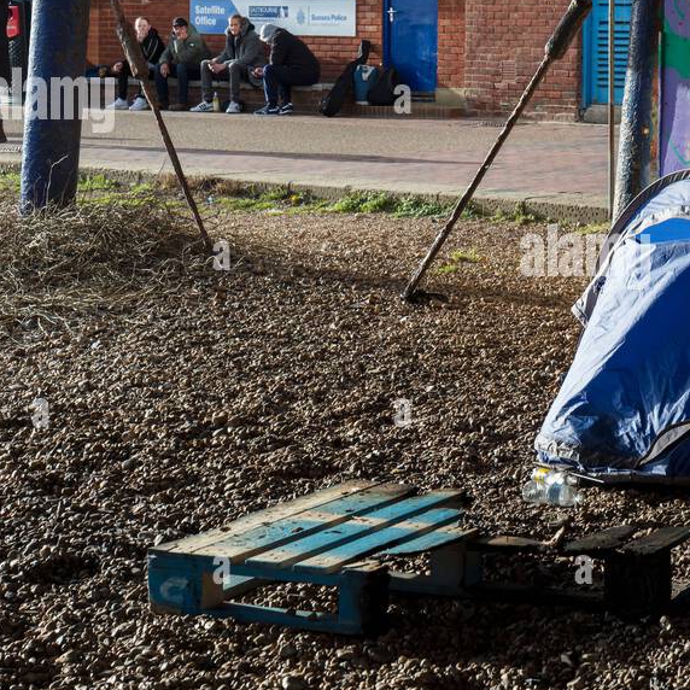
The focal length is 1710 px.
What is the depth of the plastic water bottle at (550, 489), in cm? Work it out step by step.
Edge pixels: (522, 486), (580, 486)
Real size ≈ 22.2 cm
Size in pixels = 580 − 522 = 58 px
Depth = focal length × real size / size in pixels = 1710 × 22.2 / 58 = 654.5 cm
